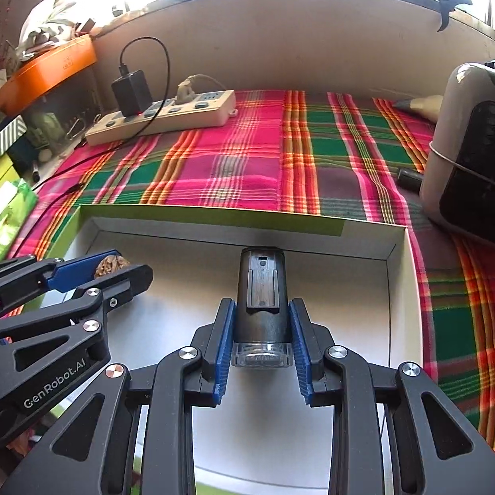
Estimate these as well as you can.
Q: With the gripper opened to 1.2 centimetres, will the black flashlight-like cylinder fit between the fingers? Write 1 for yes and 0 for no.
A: 0
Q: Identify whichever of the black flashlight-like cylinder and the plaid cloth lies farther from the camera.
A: Farther: the plaid cloth
